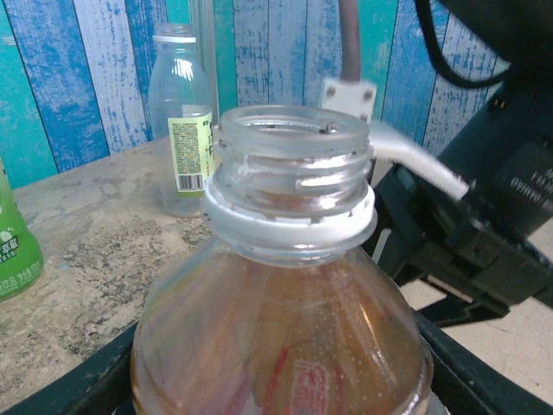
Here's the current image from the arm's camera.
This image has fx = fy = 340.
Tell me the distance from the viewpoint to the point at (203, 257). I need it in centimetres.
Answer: 7.6
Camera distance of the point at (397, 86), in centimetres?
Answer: 60.5
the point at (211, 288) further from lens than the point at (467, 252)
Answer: no
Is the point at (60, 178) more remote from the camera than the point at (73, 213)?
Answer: yes
